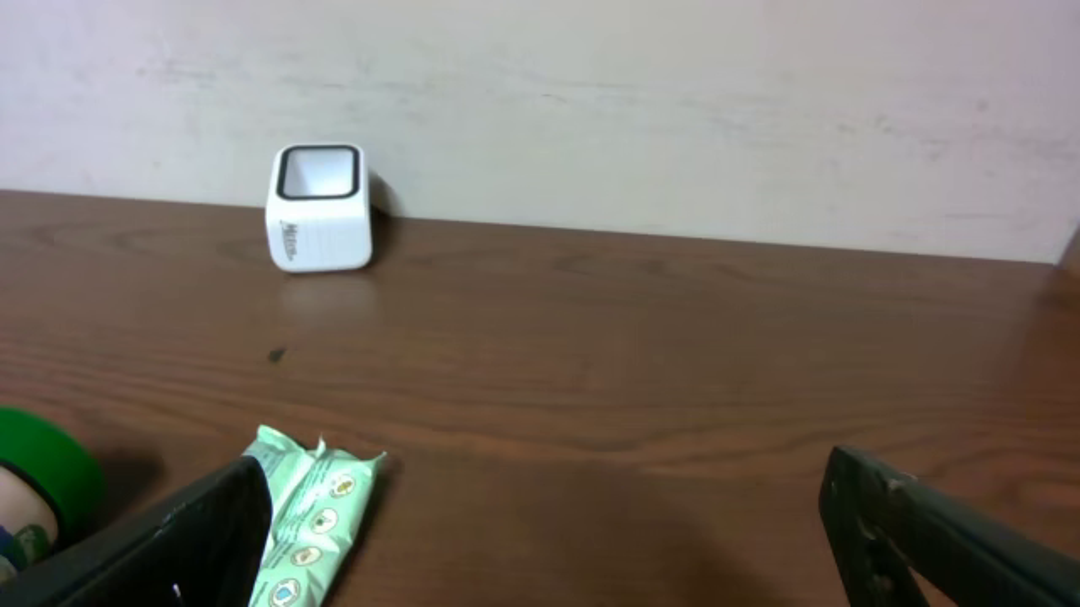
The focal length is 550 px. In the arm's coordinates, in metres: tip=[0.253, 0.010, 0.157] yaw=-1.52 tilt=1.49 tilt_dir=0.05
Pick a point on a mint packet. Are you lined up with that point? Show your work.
Mint packet: at (321, 481)
Going straight down, the gripper lands: below the picture
Gap right in the picture ~ -0.102 m
Gap up in the picture ~ 0.124 m
Picture right, in the arm's axes = (cos(yaw), sin(yaw)) = (cos(-1.52), sin(-1.52)) = (0.051, -0.999)
Picture up, in the arm's axes = (-sin(yaw), cos(yaw)) = (0.999, 0.051)
Move = gap right * picture right + gap up * picture up = -0.102 * (0.051, -0.999) + 0.124 * (0.999, 0.051) = (0.119, 0.108) m
Goal = tip + move = (0.253, 0.010) + (0.119, 0.108) = (0.372, 0.118) m
Distance to move = sqrt(0.119**2 + 0.108**2) = 0.161 m
Lined up (within 0.02 m)? 0.161 >= 0.02, so no
